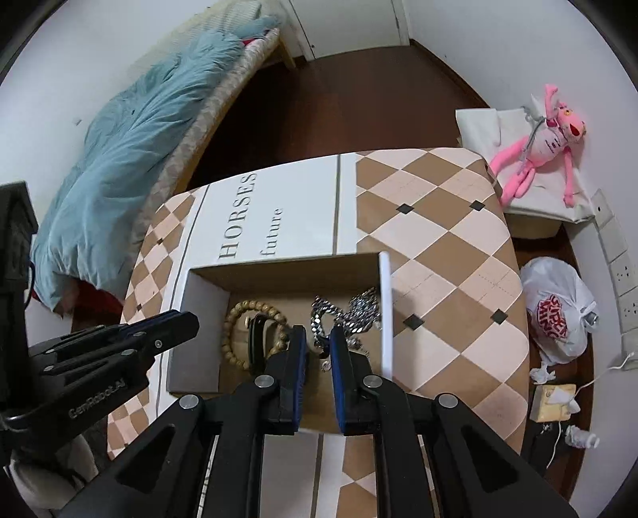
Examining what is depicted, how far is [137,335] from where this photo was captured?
4.24 inches

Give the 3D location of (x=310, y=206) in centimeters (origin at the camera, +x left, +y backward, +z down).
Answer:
(0.7, -28.6, -7.7)

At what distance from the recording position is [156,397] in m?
0.249

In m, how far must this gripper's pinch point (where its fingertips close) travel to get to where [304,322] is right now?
0.102

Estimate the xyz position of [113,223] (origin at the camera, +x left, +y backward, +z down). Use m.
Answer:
(0.399, -0.354, -0.093)

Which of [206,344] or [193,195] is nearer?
[206,344]

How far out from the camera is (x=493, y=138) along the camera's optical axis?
0.524 metres

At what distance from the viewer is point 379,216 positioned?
253mm

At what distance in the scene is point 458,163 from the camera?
0.247m

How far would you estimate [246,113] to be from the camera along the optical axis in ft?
4.552

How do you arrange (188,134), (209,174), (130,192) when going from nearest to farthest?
1. (130,192)
2. (188,134)
3. (209,174)

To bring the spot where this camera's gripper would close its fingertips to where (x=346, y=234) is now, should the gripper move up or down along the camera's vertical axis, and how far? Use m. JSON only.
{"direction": "up", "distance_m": 0.075}

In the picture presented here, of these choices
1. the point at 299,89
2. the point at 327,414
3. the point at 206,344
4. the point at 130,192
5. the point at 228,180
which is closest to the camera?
the point at 327,414

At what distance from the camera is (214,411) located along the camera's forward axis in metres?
0.063

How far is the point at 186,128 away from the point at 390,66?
1.504 metres

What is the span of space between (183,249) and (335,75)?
1691 millimetres

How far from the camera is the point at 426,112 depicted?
0.919m

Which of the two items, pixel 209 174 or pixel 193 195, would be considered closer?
pixel 193 195

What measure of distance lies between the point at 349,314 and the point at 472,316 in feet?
0.374

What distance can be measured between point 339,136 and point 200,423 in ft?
3.787

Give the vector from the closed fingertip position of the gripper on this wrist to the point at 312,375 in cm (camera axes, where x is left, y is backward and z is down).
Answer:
(0.5, -7.9, 5.7)

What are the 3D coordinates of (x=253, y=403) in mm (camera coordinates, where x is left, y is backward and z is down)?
(19, -65, 40)

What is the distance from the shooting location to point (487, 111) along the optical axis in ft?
1.751

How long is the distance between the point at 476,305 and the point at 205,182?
1.323 meters

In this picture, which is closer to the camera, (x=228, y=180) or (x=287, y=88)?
(x=228, y=180)

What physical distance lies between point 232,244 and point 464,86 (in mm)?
1447

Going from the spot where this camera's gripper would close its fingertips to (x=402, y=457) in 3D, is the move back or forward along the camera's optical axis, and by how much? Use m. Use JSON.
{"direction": "back", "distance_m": 0.086}
